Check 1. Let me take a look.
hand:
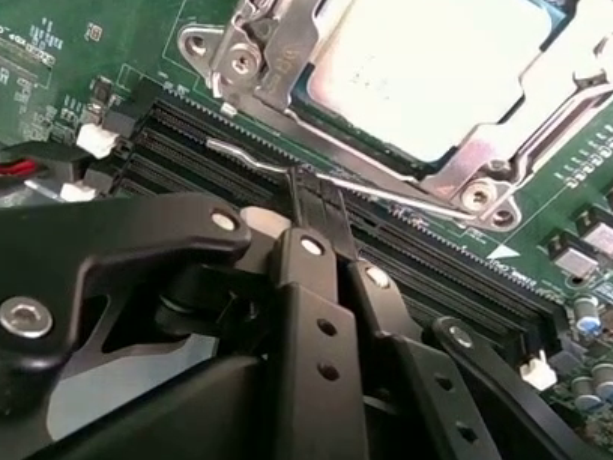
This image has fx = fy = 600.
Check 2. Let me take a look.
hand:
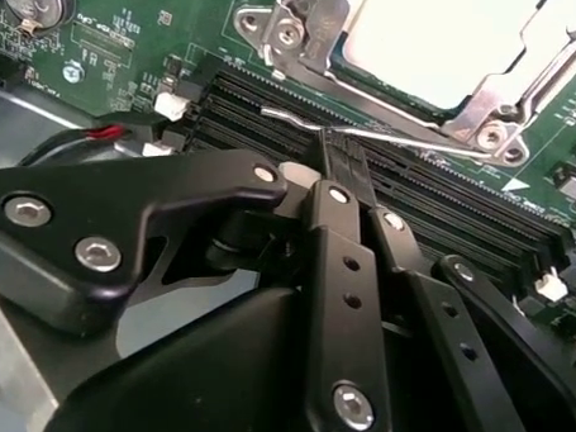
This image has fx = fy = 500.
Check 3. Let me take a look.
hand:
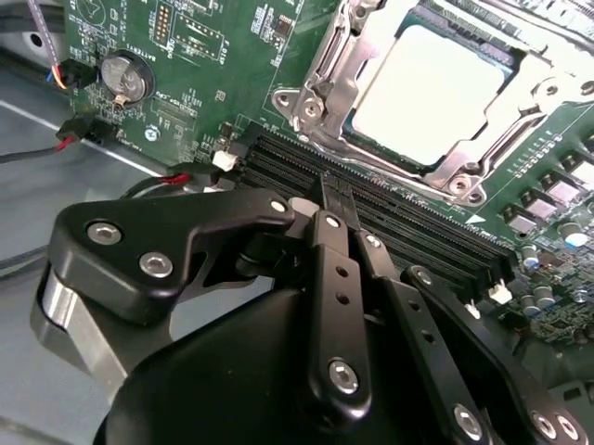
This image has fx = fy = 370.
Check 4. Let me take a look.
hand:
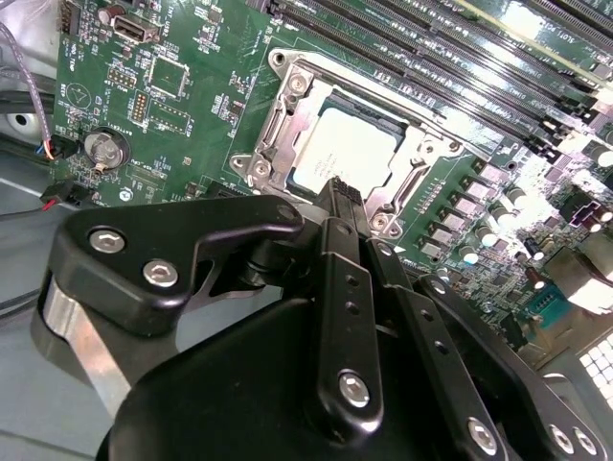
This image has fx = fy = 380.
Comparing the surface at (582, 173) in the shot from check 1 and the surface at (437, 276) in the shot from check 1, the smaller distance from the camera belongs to the surface at (582, 173) in the shot from check 1.
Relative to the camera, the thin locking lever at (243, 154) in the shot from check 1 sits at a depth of 16.3 centimetres.
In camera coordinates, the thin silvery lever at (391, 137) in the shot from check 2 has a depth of 16.5 centimetres.
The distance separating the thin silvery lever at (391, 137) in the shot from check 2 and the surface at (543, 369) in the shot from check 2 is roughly 9.0 centimetres.
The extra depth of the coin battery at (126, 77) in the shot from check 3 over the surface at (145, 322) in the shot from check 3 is 8.4 centimetres.
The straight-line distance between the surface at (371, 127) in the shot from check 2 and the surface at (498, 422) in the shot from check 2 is 11.0 centimetres.
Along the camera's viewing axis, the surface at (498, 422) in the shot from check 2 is 7.2 centimetres out.
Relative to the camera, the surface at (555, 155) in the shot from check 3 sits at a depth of 14.2 centimetres.
